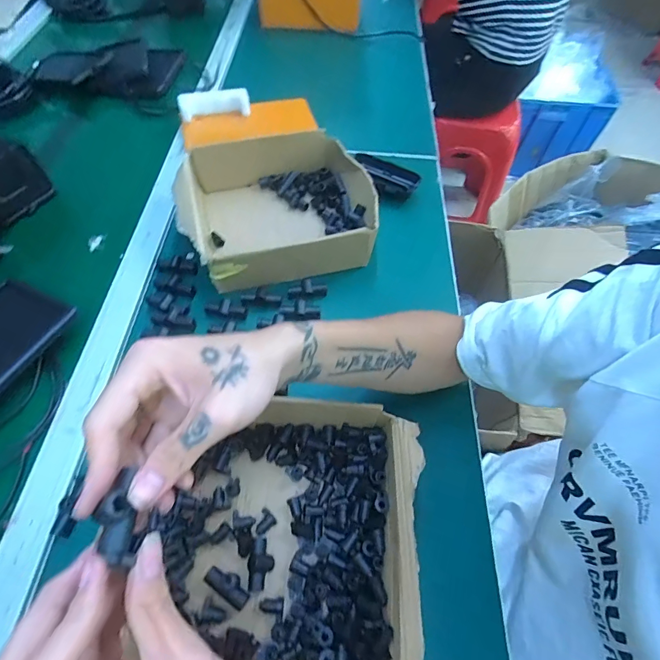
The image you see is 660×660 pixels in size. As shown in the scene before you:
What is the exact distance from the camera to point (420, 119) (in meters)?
0.980

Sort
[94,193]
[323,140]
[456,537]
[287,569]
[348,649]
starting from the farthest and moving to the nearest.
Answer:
[94,193] → [323,140] → [456,537] → [287,569] → [348,649]

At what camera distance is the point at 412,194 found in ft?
1.941

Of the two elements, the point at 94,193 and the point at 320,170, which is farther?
the point at 94,193

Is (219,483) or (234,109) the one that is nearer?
(219,483)

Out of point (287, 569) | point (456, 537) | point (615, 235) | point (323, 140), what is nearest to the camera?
point (287, 569)

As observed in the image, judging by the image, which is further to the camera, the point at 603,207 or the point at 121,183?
the point at 603,207

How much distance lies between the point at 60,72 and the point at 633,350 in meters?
1.013

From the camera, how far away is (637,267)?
0.843 feet

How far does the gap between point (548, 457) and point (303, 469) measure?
32.4 centimetres

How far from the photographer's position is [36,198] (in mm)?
562

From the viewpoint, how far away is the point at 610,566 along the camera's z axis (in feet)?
0.960

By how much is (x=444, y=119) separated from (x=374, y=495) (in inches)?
43.95

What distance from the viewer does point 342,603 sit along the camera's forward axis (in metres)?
0.315

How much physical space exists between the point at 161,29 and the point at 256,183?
60.7 centimetres

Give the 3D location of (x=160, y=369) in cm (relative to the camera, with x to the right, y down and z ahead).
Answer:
(-9.1, 2.1, 20.8)

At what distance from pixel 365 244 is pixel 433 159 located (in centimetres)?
27.0

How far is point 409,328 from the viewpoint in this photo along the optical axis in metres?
0.354

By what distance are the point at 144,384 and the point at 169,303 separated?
0.918 ft

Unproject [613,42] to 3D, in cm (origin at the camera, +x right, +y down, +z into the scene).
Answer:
(126.2, -128.2, 175.7)

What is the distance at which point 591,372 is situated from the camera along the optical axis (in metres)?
0.294

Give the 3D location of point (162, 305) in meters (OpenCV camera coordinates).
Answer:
(-0.198, -0.029, 0.457)

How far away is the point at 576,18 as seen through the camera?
6.778 ft
